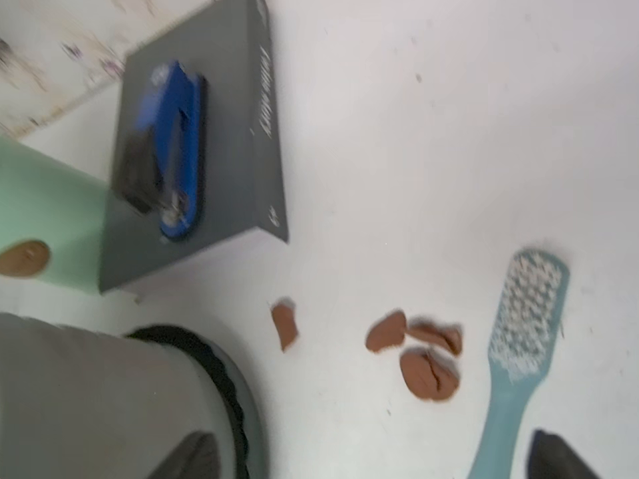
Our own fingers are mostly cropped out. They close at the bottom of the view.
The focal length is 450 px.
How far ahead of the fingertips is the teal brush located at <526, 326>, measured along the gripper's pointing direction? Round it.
Approx. 14 cm.
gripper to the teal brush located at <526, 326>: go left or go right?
Right, that's it.
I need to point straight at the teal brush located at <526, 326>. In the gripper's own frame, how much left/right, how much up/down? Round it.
It's 10 cm right and 9 cm down.
